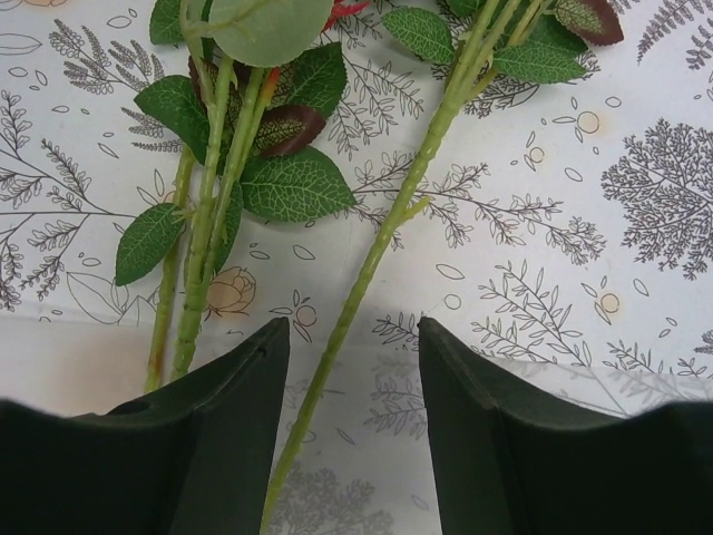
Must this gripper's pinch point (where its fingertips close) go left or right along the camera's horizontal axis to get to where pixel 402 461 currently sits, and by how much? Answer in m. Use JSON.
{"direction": "right", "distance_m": 0.018}

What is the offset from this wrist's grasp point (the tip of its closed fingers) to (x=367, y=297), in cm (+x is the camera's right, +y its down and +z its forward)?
(0.5, -1.0, 1.5)

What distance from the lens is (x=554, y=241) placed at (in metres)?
0.169

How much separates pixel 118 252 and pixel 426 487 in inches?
5.42

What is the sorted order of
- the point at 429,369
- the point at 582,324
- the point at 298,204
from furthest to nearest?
1. the point at 582,324
2. the point at 298,204
3. the point at 429,369

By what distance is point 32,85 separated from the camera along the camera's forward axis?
0.164 m

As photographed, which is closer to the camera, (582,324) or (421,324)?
(421,324)

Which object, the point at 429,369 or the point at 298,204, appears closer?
the point at 429,369

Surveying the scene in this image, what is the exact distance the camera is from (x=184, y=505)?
63 mm

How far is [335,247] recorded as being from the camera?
0.541 ft

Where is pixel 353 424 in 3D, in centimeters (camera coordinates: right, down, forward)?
(-0.1, 5.6, 16.1)

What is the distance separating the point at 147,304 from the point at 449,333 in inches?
4.30

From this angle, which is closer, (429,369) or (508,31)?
(429,369)

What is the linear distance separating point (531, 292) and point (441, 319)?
0.120ft

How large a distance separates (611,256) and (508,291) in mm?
44

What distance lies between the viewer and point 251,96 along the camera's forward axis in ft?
0.453

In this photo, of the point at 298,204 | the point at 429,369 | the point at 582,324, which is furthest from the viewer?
the point at 582,324

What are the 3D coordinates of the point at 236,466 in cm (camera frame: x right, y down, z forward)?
(-2.3, 3.8, 8.5)

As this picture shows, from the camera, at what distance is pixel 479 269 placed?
6.58 inches

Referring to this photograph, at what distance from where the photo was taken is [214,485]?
7.2 centimetres

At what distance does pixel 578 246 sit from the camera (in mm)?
170

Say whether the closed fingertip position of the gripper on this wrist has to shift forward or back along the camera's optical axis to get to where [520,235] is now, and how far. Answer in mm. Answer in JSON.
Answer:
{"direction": "forward", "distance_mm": 20}

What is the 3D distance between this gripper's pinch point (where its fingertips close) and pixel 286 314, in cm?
2.8

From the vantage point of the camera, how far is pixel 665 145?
0.174 meters

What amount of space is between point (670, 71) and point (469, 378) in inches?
6.67

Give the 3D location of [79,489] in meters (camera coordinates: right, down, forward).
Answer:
(-0.028, 0.022, 0.043)

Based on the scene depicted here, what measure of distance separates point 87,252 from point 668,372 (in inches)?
8.89
